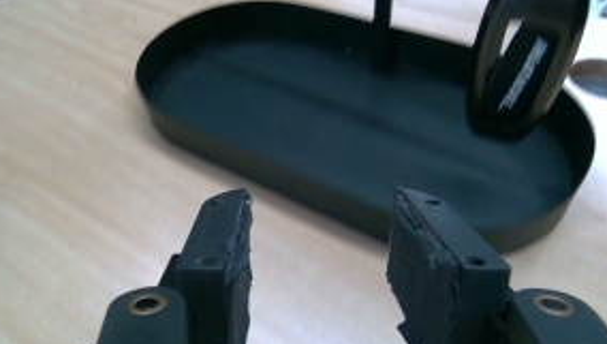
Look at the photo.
1. How far away does point <366, 321> sit from the point where this was shot (cm)? Tell me briefly.
About 22 centimetres.
2. Which is at less depth: point <167, 216> or point <304, 63>? Answer in a sentence.
Point <167, 216> is closer.
3. Please tell me the depth of point <524, 253> as seen from the camera. (in cm) Tell me briefly.
24 centimetres, roughly.
4. How far into the scene is point <54, 135>, counting from the camera (cm)? Answer in a sentence.
It's roughly 32 centimetres from the lens.
5. What depth does the camera see point <189, 197> at (cm)? Tell me briefly.
Estimated at 28 centimetres.
6. What distance is point <48, 165> from the camera at (cm)? Tell me briefly.
About 30 centimetres from the camera.
